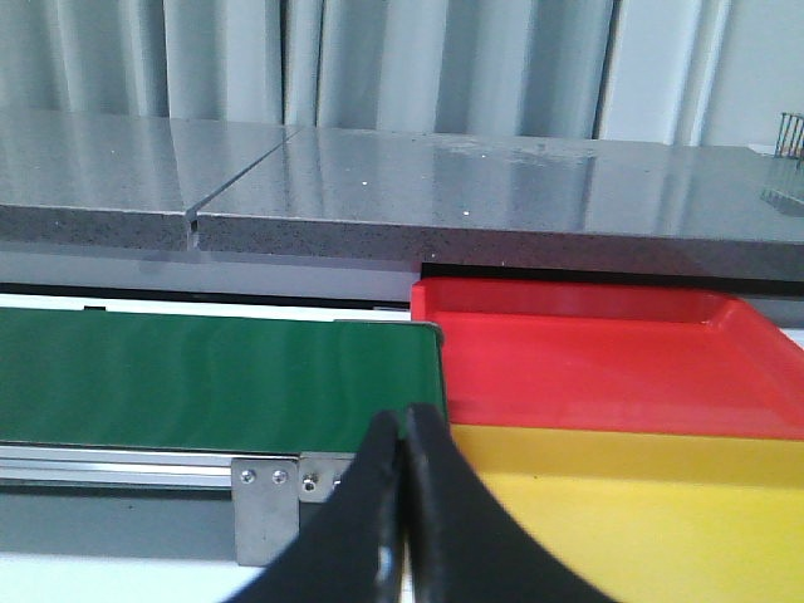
> Check whether the yellow tray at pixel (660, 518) sits less than 20 inches away from the jaw tips. Format: JSON
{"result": true}
